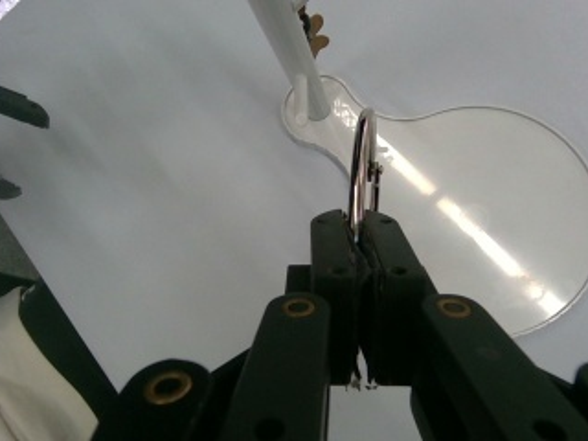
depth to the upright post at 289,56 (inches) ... 9.0
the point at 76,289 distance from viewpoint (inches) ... 14.3
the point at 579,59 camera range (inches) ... 11.1
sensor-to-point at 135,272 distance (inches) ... 13.8
